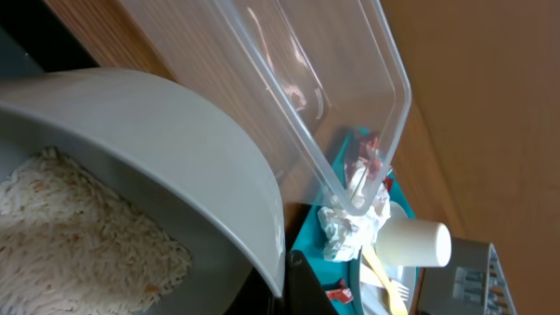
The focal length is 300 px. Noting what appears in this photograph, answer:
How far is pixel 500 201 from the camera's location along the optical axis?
0.700 m

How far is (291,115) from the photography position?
18.6 centimetres

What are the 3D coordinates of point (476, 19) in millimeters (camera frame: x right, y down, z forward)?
(319, -224, 480)

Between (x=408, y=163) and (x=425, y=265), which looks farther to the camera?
(x=408, y=163)

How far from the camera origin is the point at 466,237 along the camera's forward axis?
2.694 ft

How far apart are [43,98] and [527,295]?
3.960 feet

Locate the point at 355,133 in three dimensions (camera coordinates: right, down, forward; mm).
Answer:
(86, -28, 346)

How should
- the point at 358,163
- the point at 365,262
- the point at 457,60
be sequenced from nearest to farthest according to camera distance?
the point at 358,163
the point at 365,262
the point at 457,60

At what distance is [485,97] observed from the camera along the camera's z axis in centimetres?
55.6

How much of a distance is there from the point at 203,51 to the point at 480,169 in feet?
2.192

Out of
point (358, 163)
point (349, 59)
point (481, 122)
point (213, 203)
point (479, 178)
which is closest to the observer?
point (213, 203)

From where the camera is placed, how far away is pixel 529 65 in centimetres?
48.6

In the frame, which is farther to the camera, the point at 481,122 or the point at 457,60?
the point at 481,122

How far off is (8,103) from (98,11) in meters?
0.185

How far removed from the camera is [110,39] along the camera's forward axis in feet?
0.675

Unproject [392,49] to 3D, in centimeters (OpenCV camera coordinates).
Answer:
(11.5, -11.1, 30.7)

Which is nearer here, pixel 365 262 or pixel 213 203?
pixel 213 203

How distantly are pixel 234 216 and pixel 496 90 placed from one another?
24.98 inches

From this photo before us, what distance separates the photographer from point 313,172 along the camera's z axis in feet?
0.714

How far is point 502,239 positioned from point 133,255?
932 millimetres

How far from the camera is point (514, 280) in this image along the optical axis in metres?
0.863

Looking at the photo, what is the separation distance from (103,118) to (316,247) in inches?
12.27

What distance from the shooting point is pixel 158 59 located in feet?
0.753
